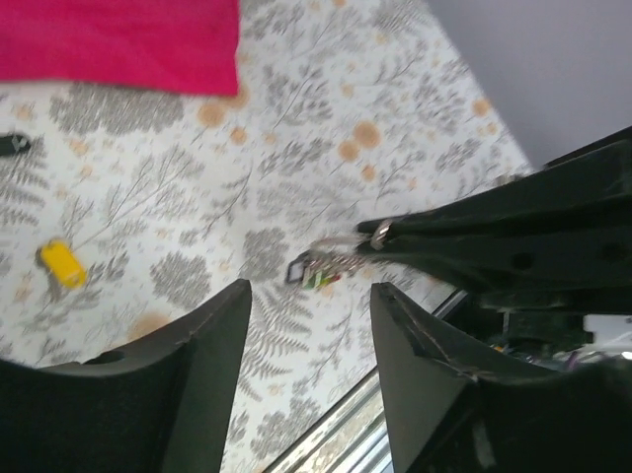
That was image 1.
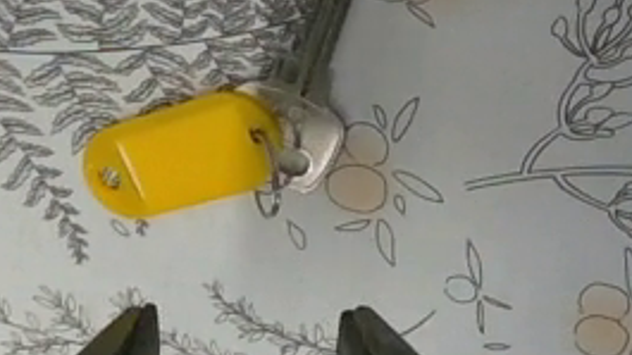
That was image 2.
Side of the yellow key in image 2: left.
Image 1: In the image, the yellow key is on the left.
